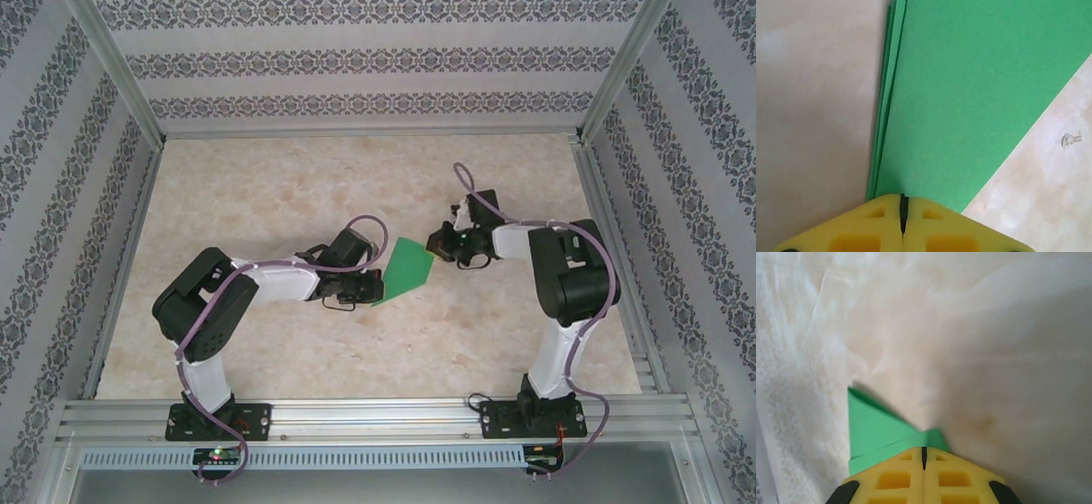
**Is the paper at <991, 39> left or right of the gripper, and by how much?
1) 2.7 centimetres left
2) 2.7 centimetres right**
2

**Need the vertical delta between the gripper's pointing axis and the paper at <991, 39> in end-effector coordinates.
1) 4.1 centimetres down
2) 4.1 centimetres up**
2

